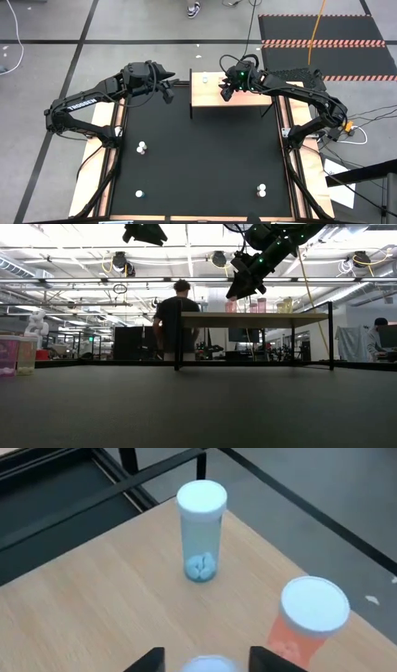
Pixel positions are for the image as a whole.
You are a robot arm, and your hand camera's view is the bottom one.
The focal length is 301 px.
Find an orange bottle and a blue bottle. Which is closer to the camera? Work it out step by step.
Orange bottle: pixel (308, 628), depth ~ 11.5 cm
Blue bottle: pixel (202, 530), depth ~ 16.4 cm
Compare the depths: 11.5 < 16.4
Closer: orange bottle
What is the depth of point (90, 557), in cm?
22.0
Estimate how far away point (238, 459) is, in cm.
196.9
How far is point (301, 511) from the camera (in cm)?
168.6
